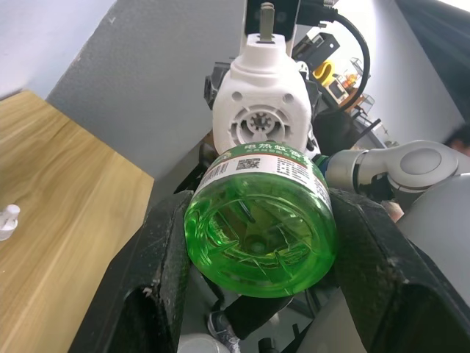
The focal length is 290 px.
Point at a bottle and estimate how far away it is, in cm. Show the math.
Location: (260, 229)
Edge pixels: (252, 143), (266, 297)
Size in pixels = √((266 - 252)² + (297 - 143)²) = 155 px
True size ≈ 4.8 cm
Distance = focal length · true size / size in pixels = 290 · 4.8 / 155 = 9.0 cm
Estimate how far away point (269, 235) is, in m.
0.086
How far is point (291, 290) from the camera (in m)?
0.087
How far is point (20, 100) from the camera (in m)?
0.482
